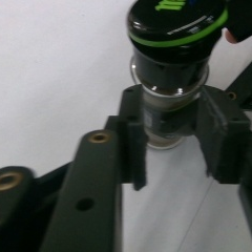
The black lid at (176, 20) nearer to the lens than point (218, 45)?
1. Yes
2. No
1
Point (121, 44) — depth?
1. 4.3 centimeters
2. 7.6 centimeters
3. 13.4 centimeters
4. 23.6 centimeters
4
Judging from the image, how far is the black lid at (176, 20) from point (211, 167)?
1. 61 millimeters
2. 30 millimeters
1
